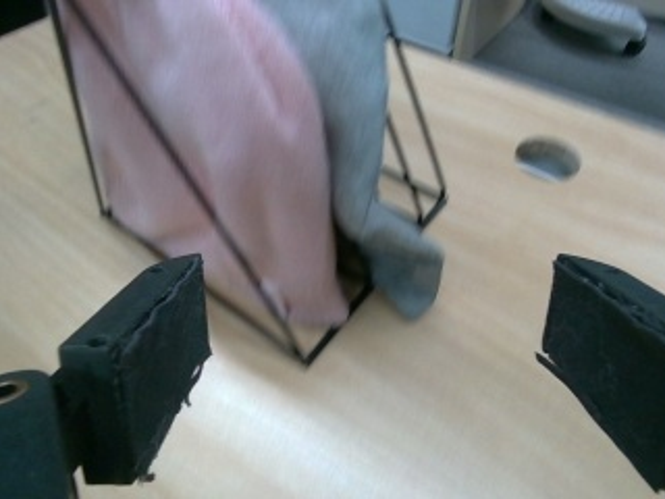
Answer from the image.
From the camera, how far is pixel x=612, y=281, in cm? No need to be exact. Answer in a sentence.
The estimated depth of pixel x=612, y=281 from the camera is 8 cm.
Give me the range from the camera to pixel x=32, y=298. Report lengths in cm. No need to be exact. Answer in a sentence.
The range from the camera to pixel x=32, y=298 is 28 cm.
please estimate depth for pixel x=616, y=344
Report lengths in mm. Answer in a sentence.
The camera is separated from pixel x=616, y=344 by 75 mm.
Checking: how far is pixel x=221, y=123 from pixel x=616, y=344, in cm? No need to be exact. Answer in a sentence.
From pixel x=221, y=123 to pixel x=616, y=344 it is 13 cm.
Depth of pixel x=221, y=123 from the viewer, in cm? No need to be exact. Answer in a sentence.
From where the picture was taken, pixel x=221, y=123 is about 15 cm away.
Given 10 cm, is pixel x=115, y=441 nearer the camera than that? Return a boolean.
True
